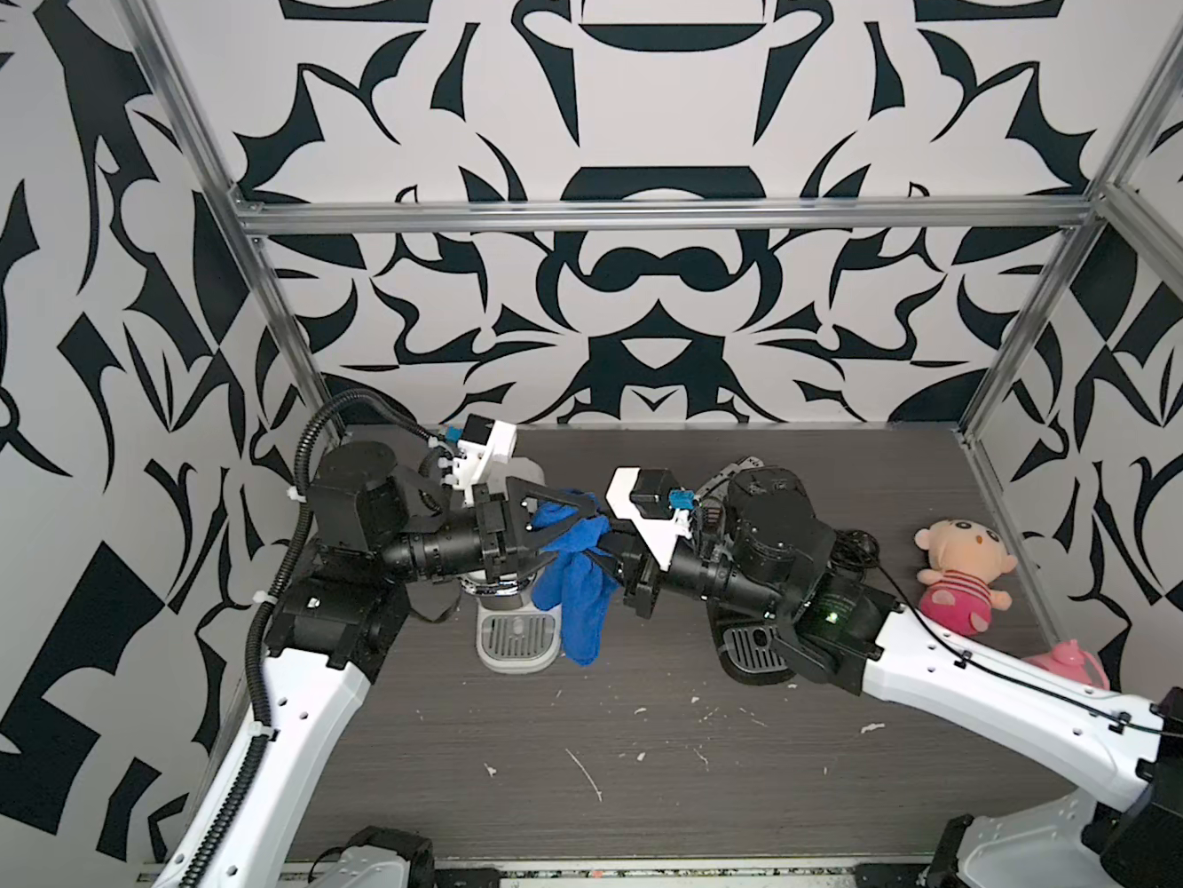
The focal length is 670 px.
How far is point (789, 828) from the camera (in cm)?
80.8
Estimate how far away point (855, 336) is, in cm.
112.6
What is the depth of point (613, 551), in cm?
55.7
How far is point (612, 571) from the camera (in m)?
0.591
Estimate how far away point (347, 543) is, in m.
0.503
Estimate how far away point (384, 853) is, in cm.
64.4
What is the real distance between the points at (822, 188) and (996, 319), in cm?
39.3
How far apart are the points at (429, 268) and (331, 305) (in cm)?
18.2
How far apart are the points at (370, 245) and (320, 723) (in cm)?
76.3
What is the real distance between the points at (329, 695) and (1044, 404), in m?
1.085
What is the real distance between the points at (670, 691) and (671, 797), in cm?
13.6
